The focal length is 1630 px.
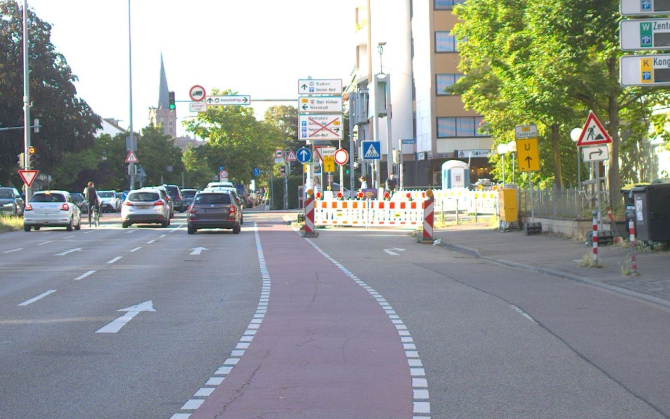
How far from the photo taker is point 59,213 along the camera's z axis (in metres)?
59.1

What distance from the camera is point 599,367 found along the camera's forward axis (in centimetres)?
1387

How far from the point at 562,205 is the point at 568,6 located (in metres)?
18.2

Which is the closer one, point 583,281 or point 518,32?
point 583,281

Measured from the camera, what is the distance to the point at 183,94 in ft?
230

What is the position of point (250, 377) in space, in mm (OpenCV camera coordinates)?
(-663, 1317, 12899)

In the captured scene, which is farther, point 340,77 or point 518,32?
point 340,77

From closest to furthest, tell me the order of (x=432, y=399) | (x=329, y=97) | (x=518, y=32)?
1. (x=432, y=399)
2. (x=518, y=32)
3. (x=329, y=97)

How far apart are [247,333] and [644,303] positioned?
606 centimetres

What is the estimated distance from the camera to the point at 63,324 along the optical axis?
705 inches

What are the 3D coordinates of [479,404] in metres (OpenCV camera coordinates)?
(1.01, 1.36, 11.41)

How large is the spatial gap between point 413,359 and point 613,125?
22584mm

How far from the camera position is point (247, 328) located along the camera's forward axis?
1721 cm

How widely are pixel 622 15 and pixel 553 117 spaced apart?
74.1 feet

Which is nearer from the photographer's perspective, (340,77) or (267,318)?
(267,318)

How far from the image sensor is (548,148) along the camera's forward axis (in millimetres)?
44192

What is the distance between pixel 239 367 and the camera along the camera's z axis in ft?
45.0

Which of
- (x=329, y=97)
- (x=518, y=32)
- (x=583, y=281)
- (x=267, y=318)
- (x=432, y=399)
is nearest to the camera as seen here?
(x=432, y=399)

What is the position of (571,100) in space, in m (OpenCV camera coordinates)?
(5.94, -2.71, 40.97)

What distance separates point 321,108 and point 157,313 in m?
51.7

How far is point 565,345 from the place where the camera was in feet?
51.3

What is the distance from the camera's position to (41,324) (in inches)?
704

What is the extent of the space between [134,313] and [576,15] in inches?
440
